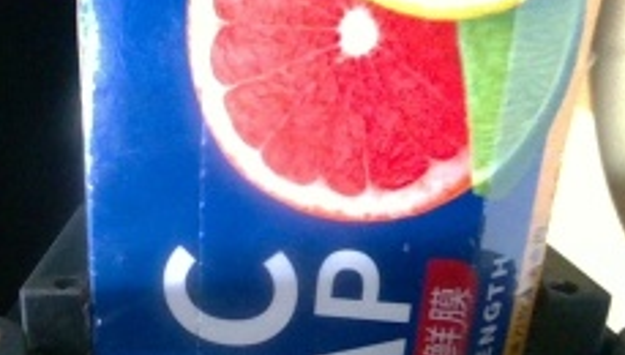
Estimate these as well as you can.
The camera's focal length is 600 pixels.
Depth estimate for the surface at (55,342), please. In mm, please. 72
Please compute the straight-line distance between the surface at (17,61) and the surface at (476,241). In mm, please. 854
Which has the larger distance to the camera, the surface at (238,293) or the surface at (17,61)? surface at (17,61)
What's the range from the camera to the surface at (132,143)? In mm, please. 63
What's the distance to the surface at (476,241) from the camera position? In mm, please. 67
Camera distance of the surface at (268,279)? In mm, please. 67
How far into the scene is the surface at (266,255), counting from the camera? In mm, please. 67
